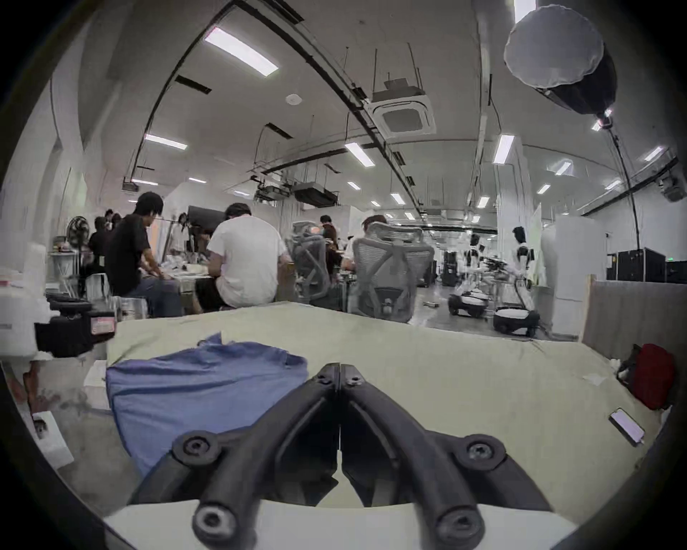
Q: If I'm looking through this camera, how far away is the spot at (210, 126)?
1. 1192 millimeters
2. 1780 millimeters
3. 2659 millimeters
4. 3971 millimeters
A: 4. 3971 millimeters
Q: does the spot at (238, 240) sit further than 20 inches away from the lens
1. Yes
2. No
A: 1. Yes
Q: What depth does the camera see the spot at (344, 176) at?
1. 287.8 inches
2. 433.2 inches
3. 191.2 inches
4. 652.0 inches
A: 1. 287.8 inches
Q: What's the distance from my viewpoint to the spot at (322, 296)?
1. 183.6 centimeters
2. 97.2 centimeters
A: 1. 183.6 centimeters
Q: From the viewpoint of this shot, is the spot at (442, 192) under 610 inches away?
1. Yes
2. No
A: 1. Yes
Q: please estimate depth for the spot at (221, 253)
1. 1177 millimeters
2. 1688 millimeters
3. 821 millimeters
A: 1. 1177 millimeters
